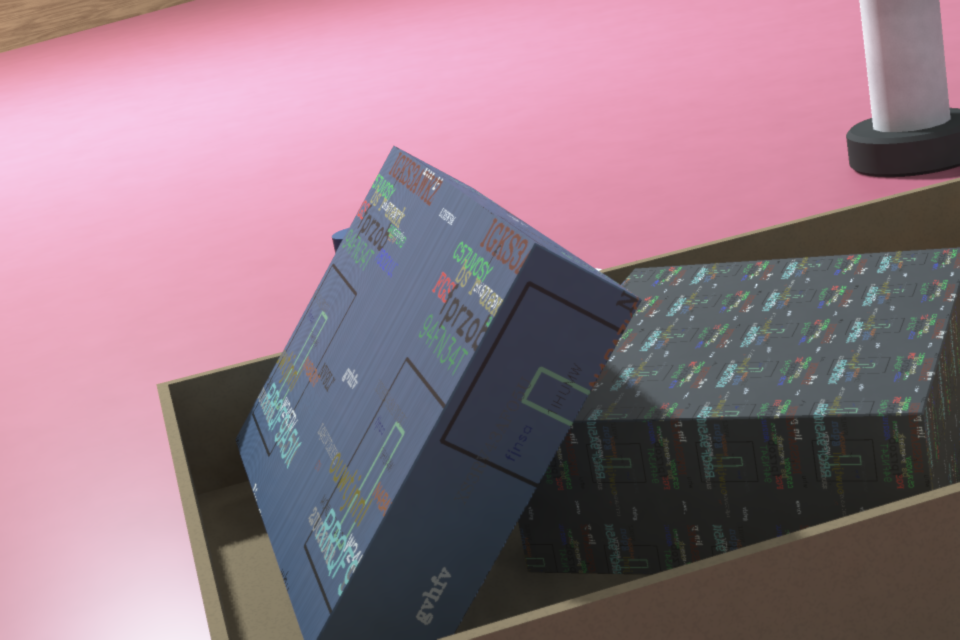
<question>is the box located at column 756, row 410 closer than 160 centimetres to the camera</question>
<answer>Yes.</answer>
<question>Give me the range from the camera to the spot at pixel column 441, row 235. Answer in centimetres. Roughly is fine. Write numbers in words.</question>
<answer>Seventy-three centimetres.</answer>
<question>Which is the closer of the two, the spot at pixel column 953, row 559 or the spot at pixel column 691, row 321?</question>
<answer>The spot at pixel column 953, row 559.</answer>
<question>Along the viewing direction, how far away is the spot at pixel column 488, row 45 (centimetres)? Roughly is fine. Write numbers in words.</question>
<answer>Two hundred sixty-two centimetres.</answer>
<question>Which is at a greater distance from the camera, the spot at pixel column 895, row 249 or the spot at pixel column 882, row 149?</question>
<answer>The spot at pixel column 882, row 149.</answer>
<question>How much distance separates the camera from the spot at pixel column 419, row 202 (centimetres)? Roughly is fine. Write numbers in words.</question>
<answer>Seventy-nine centimetres.</answer>
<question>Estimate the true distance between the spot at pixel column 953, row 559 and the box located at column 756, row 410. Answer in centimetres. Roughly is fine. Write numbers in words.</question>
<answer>Twelve centimetres.</answer>
